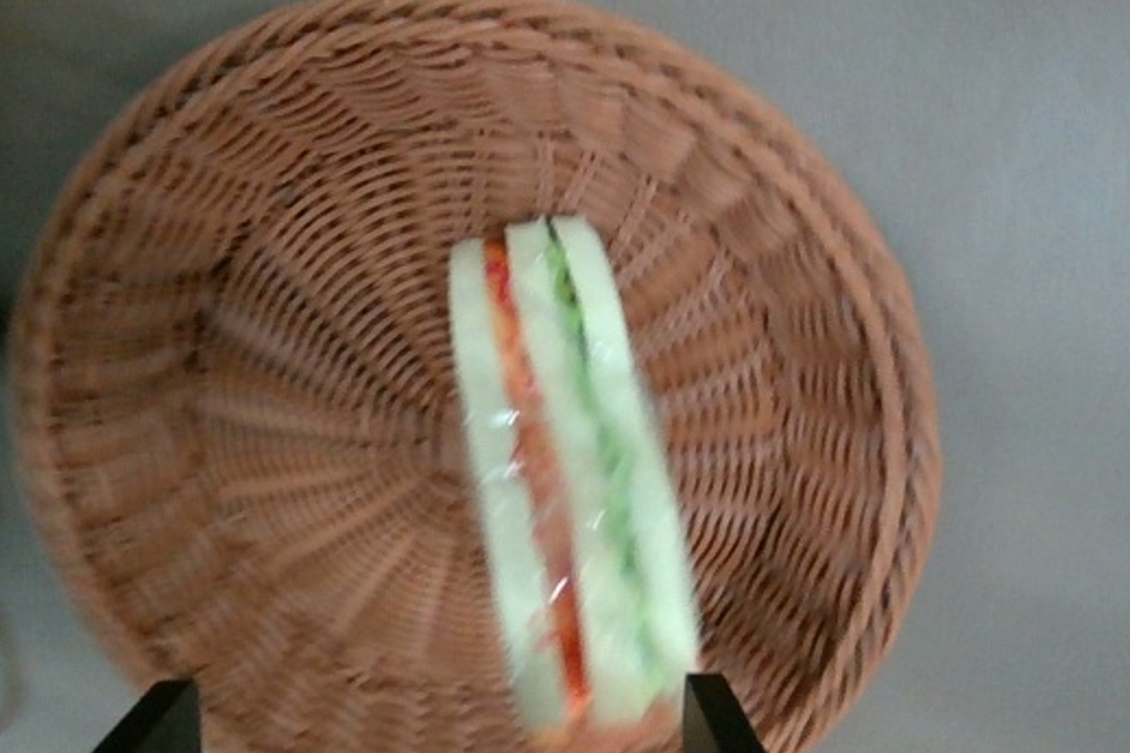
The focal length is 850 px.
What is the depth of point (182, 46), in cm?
29.0
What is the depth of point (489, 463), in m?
0.222
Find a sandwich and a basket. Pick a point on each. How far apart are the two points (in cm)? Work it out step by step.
Sandwich: at (566, 476), depth ≈ 21.5 cm
Basket: at (251, 369), depth ≈ 30.7 cm
Gap across the image ≈ 11.7 cm
Depth gap = 30.7 - 21.5 = 9.2 cm
Total distance = √(gap across the image² + depth gap²) = √(11.7² + 9.2²) = 14.9 cm
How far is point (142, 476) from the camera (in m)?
0.305
